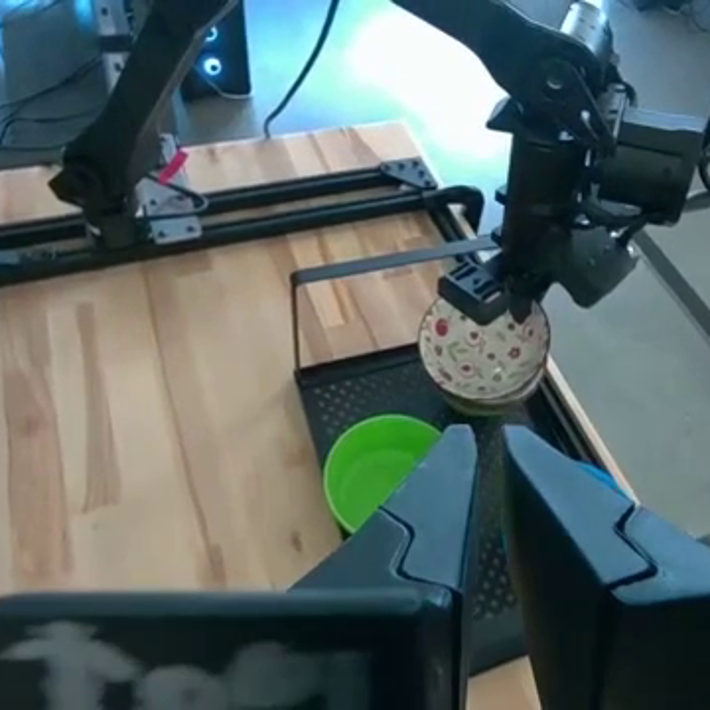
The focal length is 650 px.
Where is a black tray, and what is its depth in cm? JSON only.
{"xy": [354, 387], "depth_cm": 65.6}
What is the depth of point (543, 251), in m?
0.512
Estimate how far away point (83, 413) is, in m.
0.599
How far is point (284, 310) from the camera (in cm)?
70.5
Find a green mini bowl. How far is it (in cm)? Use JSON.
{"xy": [375, 454], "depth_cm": 59.1}
